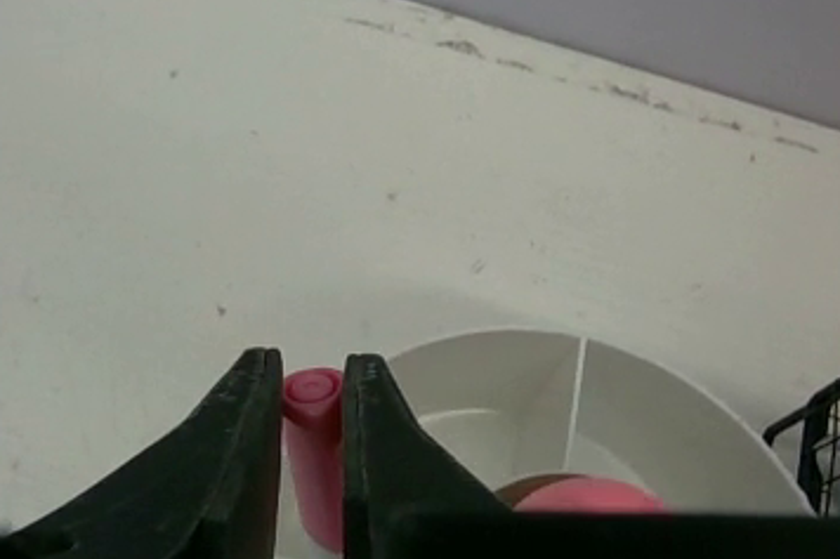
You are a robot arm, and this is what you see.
If you stood behind the camera looking the way it points, which hand would be on the side of the round white divided holder near (661, 385): right or left?
right
If this photo were flipped left to right, which half would the part of the round white divided holder near (661, 385) appear in, left or right?
left
